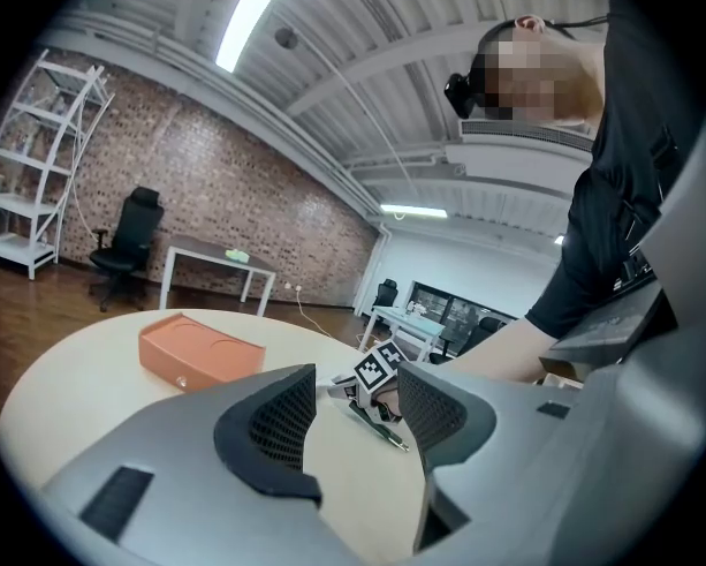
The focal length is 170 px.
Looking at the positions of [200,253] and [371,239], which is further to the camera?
[371,239]

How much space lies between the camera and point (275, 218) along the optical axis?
246.3 centimetres

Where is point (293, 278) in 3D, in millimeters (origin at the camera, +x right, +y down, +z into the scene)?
(-1091, -81, 3082)

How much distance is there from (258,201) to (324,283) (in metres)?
2.065

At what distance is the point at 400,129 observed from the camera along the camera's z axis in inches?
66.93

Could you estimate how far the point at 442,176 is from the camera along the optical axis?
76.41 inches

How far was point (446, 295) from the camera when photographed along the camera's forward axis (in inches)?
146.16

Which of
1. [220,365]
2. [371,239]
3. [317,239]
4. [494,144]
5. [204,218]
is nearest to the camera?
[220,365]

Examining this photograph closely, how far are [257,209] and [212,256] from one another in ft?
3.815

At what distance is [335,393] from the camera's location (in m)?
0.354

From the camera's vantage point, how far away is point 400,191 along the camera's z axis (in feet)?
10.685

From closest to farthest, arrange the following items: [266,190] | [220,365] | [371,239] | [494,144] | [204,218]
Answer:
[220,365], [494,144], [204,218], [266,190], [371,239]

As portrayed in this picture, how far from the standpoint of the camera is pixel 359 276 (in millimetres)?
4581

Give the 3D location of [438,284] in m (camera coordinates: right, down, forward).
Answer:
(1.980, 0.034, 3.794)

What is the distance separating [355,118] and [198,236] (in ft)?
8.262

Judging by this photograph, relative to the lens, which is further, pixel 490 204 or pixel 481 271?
pixel 481 271

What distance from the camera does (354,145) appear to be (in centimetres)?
232.7

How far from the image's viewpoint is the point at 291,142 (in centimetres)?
206.0

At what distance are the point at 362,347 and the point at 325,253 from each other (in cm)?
209.4

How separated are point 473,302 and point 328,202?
367.5 centimetres

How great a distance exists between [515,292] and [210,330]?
449.1 centimetres

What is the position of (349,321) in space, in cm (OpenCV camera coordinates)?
(-7.7, 82.4, 371.6)

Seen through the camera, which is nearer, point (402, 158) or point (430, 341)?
point (430, 341)
